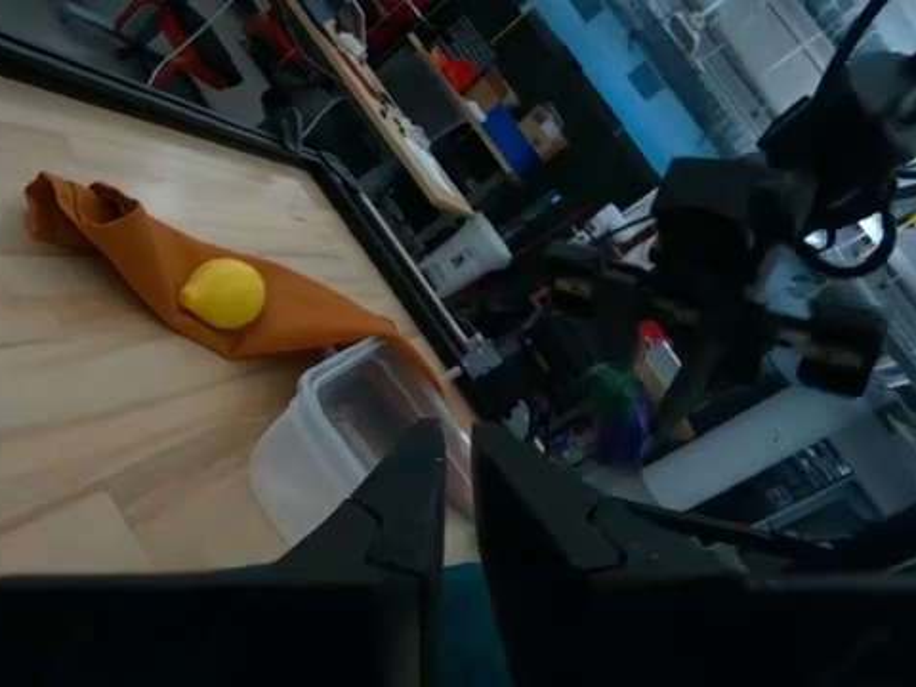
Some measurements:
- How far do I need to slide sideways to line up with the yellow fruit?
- left by 11.8 centimetres
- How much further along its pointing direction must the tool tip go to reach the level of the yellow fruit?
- roughly 26.0 centimetres
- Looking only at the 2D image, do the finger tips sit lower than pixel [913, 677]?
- no
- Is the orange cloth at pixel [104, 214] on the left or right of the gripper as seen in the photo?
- left
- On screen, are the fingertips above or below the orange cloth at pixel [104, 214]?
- below
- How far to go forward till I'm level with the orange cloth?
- roughly 22.5 centimetres
